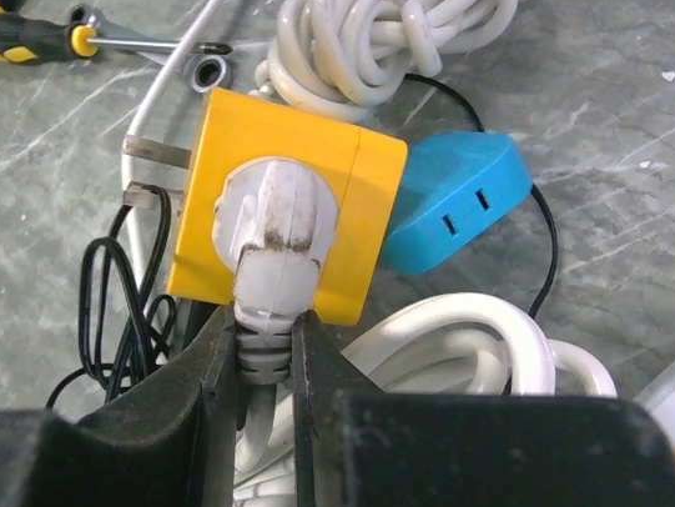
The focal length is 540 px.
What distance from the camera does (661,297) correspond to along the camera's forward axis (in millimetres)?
192

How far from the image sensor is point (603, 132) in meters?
0.211

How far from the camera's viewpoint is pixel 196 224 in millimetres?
144

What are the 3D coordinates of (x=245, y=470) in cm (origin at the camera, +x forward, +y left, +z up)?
(14.4, 2.5, -5.8)

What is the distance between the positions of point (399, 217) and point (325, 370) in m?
0.078

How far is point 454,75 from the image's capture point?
237 millimetres

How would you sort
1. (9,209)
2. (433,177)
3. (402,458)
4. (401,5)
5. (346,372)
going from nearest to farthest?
1. (402,458)
2. (346,372)
3. (433,177)
4. (401,5)
5. (9,209)

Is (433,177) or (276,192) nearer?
(276,192)

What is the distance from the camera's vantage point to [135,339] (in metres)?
0.188

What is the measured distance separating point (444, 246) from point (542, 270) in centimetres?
6.0

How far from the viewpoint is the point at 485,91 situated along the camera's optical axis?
0.230 metres

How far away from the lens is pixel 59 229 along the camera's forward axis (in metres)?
0.294

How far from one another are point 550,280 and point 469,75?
93 millimetres

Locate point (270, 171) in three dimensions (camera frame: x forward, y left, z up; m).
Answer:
(0.129, 0.016, 0.020)

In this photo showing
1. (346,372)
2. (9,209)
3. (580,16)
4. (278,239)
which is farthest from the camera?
(9,209)

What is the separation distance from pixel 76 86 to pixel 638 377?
0.323m

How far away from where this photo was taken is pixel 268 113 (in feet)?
0.473

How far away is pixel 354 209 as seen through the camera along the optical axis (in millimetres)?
154

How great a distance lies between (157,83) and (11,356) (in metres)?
0.170

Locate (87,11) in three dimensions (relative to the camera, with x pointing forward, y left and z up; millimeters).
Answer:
(321, 154, 149)

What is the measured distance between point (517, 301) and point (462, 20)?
0.105m

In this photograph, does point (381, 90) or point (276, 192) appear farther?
point (381, 90)

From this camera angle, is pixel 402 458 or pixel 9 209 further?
pixel 9 209
